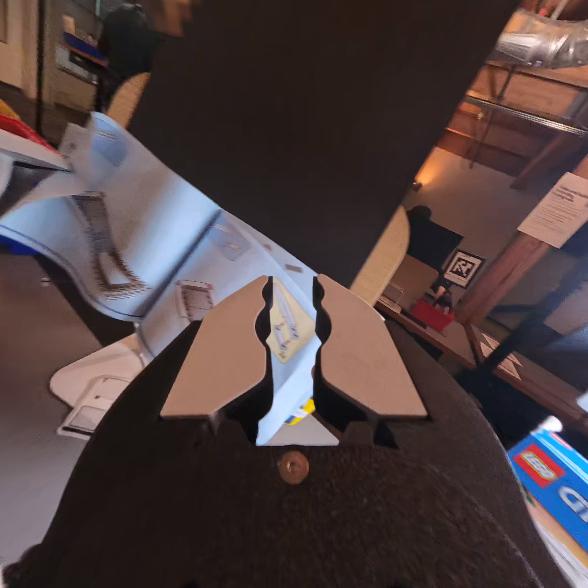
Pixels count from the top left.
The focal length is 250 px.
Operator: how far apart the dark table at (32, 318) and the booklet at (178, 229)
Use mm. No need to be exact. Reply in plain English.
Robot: In the real scene, the dark table at (32, 318) and the booklet at (178, 229) are separated by 331 mm, point to point.
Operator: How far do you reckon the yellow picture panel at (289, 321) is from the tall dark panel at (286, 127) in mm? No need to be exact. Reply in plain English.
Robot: The 3D distance between the yellow picture panel at (289, 321) and the tall dark panel at (286, 127) comes to 179 mm.
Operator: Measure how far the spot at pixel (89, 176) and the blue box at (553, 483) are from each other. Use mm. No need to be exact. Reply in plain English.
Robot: The distance of the spot at pixel (89, 176) from the blue box at (553, 483) is about 527 mm.
